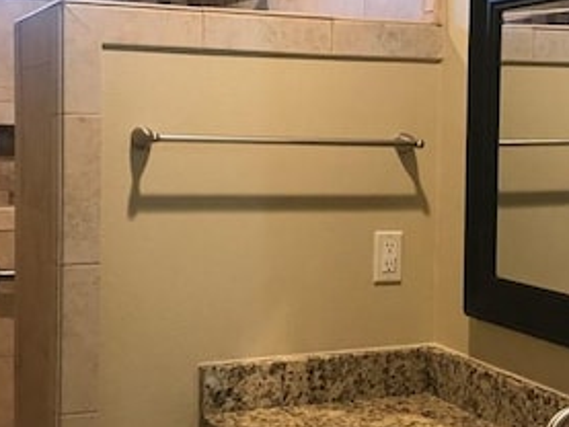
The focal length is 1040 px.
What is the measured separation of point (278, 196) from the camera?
7.34ft

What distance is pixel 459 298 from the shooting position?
2329 millimetres

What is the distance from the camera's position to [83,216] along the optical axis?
2.04 metres

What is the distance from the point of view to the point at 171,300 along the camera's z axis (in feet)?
7.06

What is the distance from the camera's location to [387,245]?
2360 mm

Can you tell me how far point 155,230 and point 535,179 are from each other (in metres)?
0.78

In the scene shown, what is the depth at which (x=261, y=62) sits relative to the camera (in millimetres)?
2192

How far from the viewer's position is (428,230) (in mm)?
2394

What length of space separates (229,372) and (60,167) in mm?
563

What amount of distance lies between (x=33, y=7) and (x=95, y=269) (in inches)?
71.6

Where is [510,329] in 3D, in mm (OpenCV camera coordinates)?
(467, 240, 2148)

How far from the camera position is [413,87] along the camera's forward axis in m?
2.35

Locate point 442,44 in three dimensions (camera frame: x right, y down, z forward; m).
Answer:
(0.36, -0.39, 2.35)

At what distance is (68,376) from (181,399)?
252 mm

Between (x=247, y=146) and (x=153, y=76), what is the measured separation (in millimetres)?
253

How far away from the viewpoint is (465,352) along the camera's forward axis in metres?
2.31

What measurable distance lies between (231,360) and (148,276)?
0.87ft

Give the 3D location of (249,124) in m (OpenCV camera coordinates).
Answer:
(-0.07, -0.19, 2.19)
